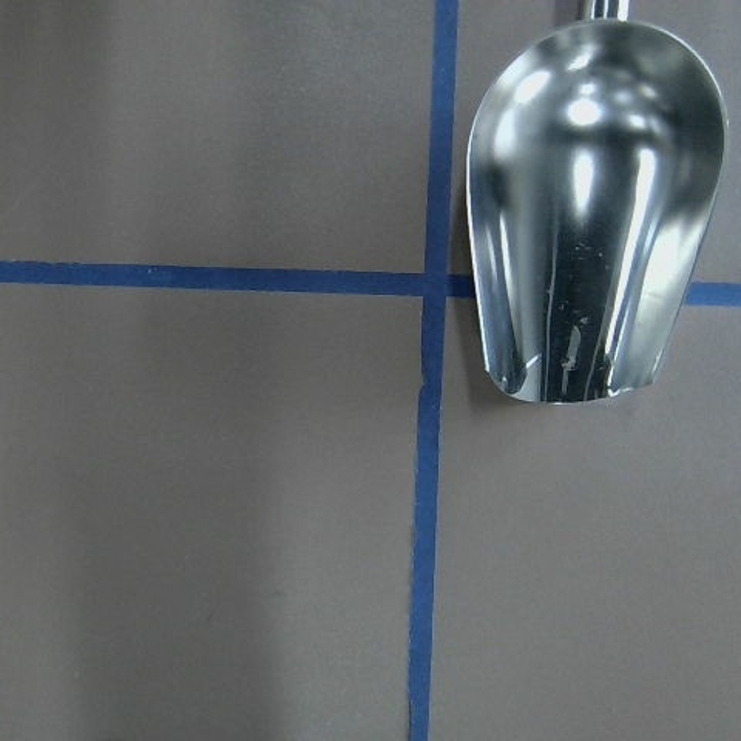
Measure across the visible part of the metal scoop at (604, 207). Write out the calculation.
Physical size ~ 9.5 cm
Edge pixels: (467, 174), (702, 232)
Apparent size = sqrt((702 - 467)**2 + (232 - 174)**2) = 242 px
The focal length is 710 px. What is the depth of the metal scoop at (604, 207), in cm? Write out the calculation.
Depth = focal length * physical size / apparent size = 710 * 9.5 / 242 = 27.9 cm
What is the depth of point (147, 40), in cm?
31.9
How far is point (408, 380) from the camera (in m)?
0.314
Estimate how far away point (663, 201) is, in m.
0.279
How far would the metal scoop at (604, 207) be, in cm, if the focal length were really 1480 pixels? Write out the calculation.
Depth = focal length * physical size / apparent size = 1480 * 9.5 / 242 = 58.1 cm
